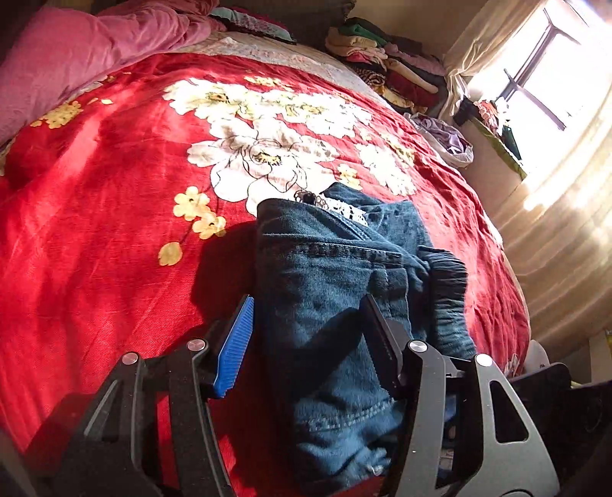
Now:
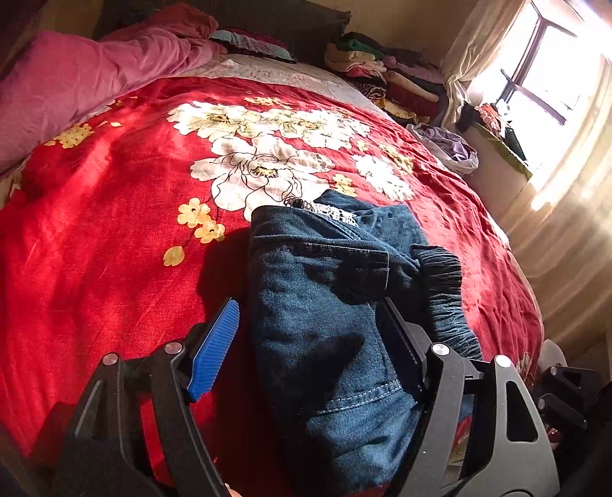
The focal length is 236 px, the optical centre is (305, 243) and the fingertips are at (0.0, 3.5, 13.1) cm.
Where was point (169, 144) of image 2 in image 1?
[165, 124]
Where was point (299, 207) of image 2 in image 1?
[311, 203]
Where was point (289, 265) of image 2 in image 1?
[304, 270]
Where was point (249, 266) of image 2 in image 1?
[257, 266]
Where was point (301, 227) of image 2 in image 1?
[314, 226]
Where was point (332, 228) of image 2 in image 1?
[345, 228]
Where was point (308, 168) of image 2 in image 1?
[313, 156]
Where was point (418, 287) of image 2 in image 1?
[427, 290]
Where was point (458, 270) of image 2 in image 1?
[464, 277]
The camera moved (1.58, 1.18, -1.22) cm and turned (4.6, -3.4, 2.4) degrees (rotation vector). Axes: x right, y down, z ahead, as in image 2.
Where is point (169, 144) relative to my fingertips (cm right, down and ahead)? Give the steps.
Match in image 1: (165, 124)
Lens distortion: too large to triangulate
Depth ≈ 20.8 cm
Right of the camera ≈ -14.7 cm
Down from the camera ≈ -10.7 cm
Offset = (right, down, depth) - fingertips = (-14.7, -10.7, 20.8) - (0.0, 3.5, 13.1) = (-14.7, -14.2, 7.7) cm
Is that point where the fingertips would close? no
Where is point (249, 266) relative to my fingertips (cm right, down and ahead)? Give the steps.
Match in image 1: (257, 266)
Lens distortion: small
With the camera's turn undone = (257, 266) rotated by (-4.6, 3.4, -2.4) degrees = (272, 287)
Disparity in x = 272 - 249 = 23 px
Pixels from centre = 272 - 305 = -33 px
Depth = (focal length · move right - pixels from centre · move ahead) / disparity = (236 · 1.58 - (-33) · (-1.22)) / 23 = (372.88 - 40.26) / 23 = 332.62 / 23 = 14.5 cm
Right of the camera = (x - centre x) · depth / focal length = (249 - 305) · 14.5 / 236 = -3.4 cm
Down from the camera = (y - centre y) · depth / focal length = (266 - 243) · 14.5 / 236 = 1.4 cm
Offset = (right, down, depth) - fingertips = (-3.4, 1.4, 14.5) - (0.0, 3.5, 13.1) = (-3.4, -2.1, 1.4) cm
Is that point where the fingertips would close? no
